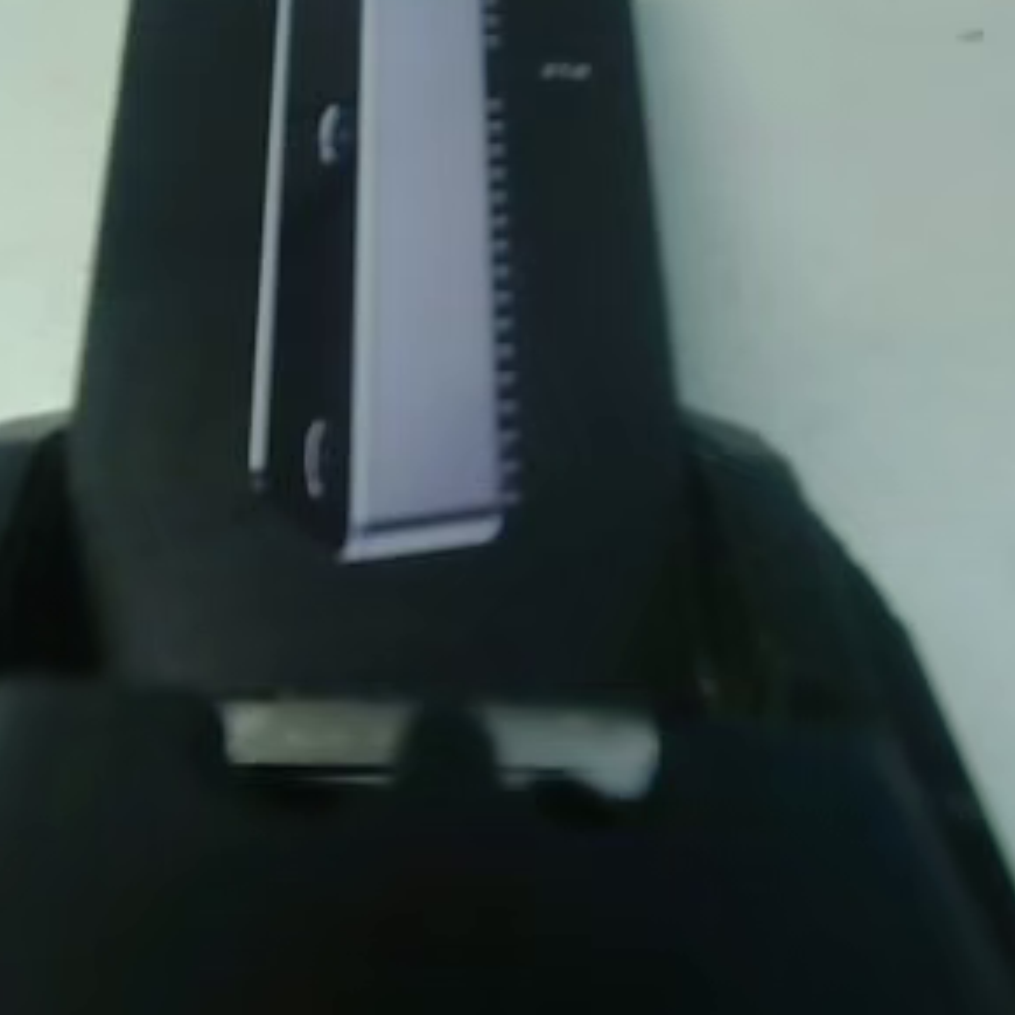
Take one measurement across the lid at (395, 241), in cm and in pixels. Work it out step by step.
Actual span ≈ 5.5 cm
Endpoints: (99, 241), (652, 241)
Span in pixels = 652 - 99 = 553 px
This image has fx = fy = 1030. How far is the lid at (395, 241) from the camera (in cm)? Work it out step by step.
Depth = focal length × actual span / span in pixels = 1030 × 5.5 / 553 = 10.2 cm
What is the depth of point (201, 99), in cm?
10.8
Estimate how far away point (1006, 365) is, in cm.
14.5
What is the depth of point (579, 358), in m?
0.097
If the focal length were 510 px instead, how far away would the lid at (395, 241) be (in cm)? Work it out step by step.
Depth = focal length × actual span / span in pixels = 510 × 5.5 / 553 = 5.1 cm
